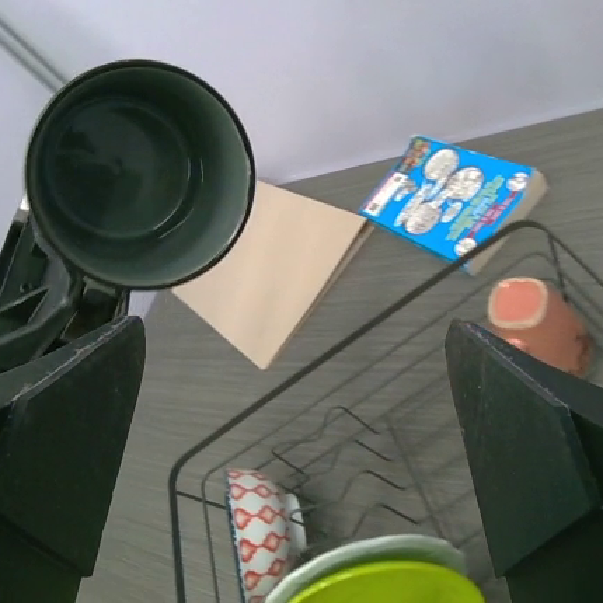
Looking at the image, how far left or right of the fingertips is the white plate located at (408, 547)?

Right 3 in

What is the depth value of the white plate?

14 in

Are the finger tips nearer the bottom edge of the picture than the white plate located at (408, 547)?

No

